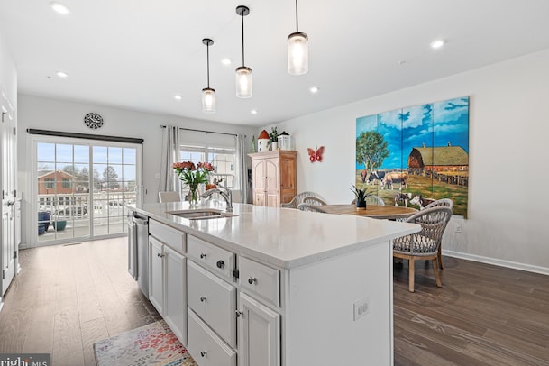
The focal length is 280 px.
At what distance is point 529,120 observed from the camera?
10.7 ft

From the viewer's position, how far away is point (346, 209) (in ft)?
11.6

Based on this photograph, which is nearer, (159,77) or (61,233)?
(159,77)

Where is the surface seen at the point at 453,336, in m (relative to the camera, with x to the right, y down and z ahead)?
(1.27, 1.09, 1.97)

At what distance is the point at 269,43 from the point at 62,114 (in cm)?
425

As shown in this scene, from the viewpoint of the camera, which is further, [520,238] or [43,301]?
[520,238]

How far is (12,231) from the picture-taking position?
3.18 meters

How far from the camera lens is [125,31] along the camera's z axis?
2703mm

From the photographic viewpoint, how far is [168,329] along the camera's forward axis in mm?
2149

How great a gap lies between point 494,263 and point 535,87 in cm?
218

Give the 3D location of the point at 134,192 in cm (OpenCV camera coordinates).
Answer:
(-289, 19, 579)

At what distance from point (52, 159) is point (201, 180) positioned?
3834mm

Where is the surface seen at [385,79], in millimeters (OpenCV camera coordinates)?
(1596, -1488, 3992)

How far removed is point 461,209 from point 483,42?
6.83ft

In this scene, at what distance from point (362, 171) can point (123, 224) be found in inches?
190

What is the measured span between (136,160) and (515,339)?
6160mm

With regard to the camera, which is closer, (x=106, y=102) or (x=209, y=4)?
(x=209, y=4)

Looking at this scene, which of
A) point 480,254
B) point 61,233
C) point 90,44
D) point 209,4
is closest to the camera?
point 209,4

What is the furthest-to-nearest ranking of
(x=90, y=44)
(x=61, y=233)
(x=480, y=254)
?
(x=61, y=233), (x=480, y=254), (x=90, y=44)

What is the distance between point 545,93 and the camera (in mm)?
3152

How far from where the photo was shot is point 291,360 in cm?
100

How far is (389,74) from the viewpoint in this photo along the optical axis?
12.4ft

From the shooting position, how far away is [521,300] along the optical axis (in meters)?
2.53
